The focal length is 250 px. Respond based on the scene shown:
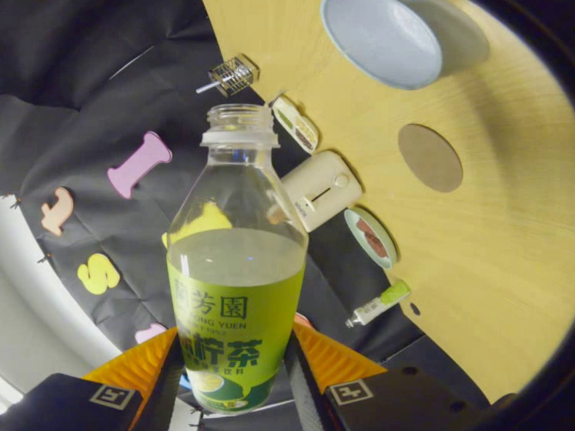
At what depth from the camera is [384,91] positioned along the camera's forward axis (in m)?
0.284

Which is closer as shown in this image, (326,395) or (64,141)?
(326,395)

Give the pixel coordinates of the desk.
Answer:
(505,265)

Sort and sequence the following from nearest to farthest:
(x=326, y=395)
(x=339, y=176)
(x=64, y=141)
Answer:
1. (x=326, y=395)
2. (x=339, y=176)
3. (x=64, y=141)

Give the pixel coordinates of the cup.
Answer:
(389, 38)

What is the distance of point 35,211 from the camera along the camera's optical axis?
0.761 meters

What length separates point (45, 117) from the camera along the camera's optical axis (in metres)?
0.579

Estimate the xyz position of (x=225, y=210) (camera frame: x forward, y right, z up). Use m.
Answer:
(0.086, -0.022, 0.002)

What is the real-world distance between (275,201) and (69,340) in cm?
163.7

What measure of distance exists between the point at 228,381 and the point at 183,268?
2.91 inches

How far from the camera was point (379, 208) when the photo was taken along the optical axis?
641 millimetres

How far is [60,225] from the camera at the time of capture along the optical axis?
801 millimetres

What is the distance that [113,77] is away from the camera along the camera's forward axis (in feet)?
2.232

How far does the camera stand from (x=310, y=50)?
329 mm

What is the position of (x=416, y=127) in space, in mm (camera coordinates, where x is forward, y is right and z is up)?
(289, 186, 138)

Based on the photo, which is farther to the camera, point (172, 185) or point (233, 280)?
point (172, 185)

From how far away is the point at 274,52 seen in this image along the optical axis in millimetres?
424

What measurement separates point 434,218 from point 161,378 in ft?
1.575

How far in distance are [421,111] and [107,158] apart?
3.439ft

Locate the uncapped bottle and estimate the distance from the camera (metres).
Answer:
(235, 265), 0.082 metres
